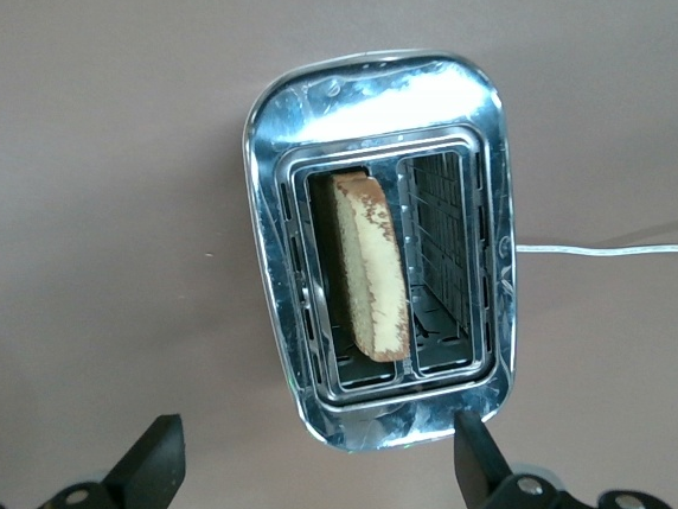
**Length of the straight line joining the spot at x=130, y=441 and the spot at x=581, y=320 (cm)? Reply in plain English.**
As the crow flies, the spot at x=130, y=441 to the spot at x=581, y=320 is 50.5 centimeters.

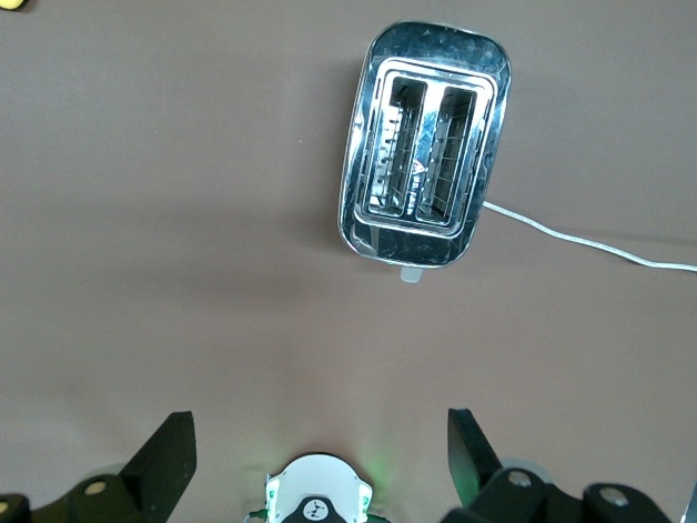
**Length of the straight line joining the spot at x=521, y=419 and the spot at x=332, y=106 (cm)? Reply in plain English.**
As the crow flies, the spot at x=521, y=419 to the spot at x=332, y=106 is 59.7 centimeters.

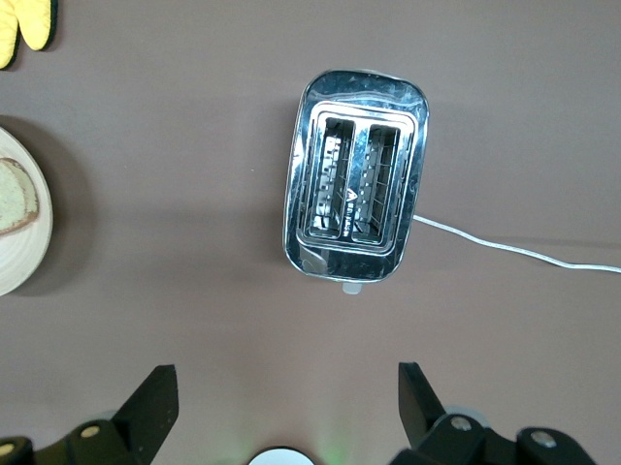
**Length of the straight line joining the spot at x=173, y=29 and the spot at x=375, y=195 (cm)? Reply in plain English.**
As the crow flies, the spot at x=173, y=29 to the spot at x=375, y=195 is 40.3 centimeters.

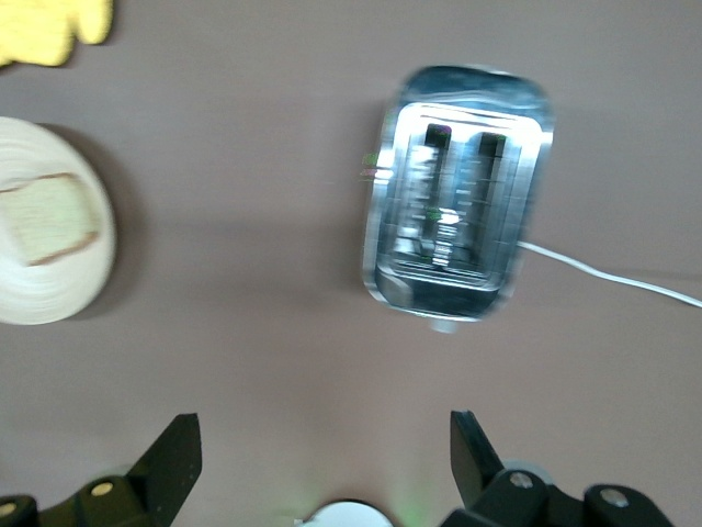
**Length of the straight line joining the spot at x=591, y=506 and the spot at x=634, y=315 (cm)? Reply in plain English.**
As the crow flies, the spot at x=591, y=506 to the spot at x=634, y=315 is 61.9 centimeters.

